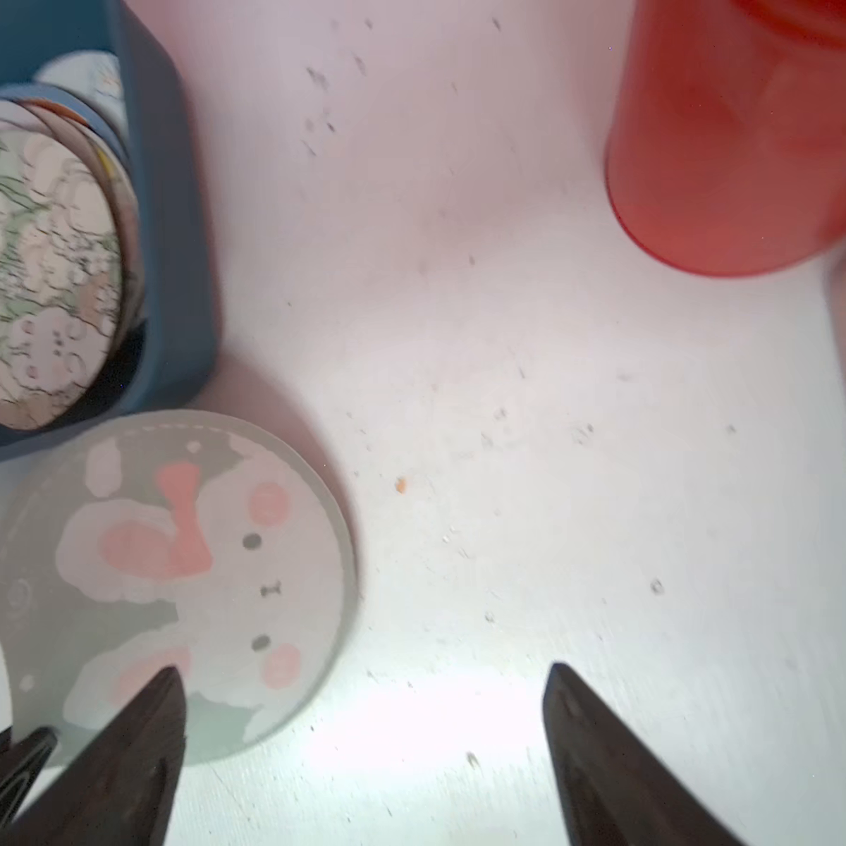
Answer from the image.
Need the left-right offset of the red cup at column 797, row 110 wrt the fingertips. (Unit: centimetres) No need to be exact. Don't use digits. Right by nine centimetres
The red cup at column 797, row 110: still ahead of the fingertips after they advance 3 centimetres in the direction they face? Answer yes or no. Yes
